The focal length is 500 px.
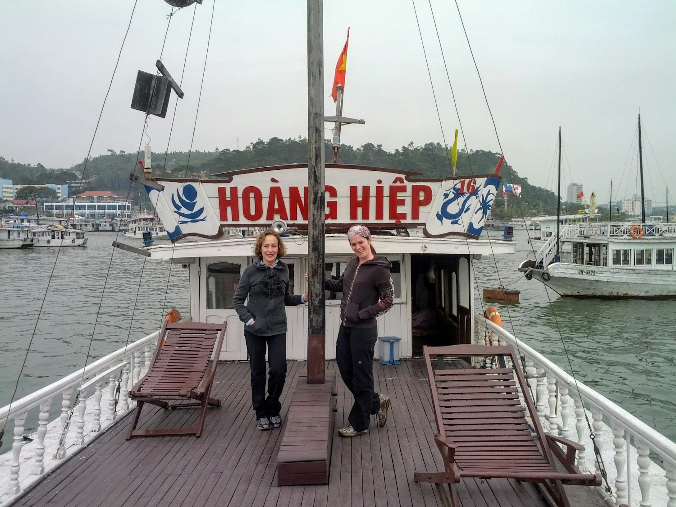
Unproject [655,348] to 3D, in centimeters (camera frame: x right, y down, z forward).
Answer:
(1123, 337, 1759)

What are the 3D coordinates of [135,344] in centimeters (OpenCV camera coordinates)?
(-240, 108, 589)

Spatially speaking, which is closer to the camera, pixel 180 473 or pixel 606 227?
pixel 180 473

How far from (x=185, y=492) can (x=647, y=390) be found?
13.2 metres

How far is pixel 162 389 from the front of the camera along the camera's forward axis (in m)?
4.64

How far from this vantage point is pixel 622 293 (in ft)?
92.3

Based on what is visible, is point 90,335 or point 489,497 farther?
point 90,335

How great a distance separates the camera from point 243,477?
376 cm

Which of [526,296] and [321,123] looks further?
[526,296]

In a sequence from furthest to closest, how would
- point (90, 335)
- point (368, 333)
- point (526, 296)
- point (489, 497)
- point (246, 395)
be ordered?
1. point (526, 296)
2. point (90, 335)
3. point (246, 395)
4. point (368, 333)
5. point (489, 497)

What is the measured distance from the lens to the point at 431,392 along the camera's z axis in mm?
3947

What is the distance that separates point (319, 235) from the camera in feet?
15.5

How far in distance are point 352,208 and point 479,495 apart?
4.18 m

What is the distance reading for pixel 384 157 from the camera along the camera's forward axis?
39719 mm

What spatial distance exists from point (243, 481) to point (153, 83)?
4.07 metres

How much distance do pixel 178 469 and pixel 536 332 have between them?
18265 millimetres

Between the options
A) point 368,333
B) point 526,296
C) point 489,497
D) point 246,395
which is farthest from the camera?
point 526,296

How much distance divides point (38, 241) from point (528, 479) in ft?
233

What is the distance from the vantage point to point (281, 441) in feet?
13.7

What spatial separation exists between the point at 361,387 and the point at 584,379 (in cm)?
1164

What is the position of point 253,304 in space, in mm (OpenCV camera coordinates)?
(-794, 480, 4680)

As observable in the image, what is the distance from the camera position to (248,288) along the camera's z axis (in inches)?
185

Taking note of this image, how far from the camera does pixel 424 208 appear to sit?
6.91 metres
